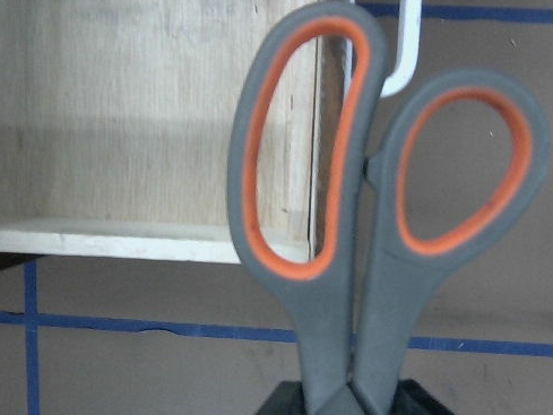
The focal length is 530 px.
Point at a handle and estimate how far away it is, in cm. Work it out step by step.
Position in the image: (312, 288)
Edges: (228, 194), (354, 211)
Size in the image = sqrt((354 - 228)**2 + (211 - 194)**2) = 127 px
Physical size ~ 3.4 cm
Distance from the camera = focal length * physical size / size in the image = 530 * 3.4 / 127 = 14.2 cm
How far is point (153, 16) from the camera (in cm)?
26.4
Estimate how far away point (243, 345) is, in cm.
41.0
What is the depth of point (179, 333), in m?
0.41
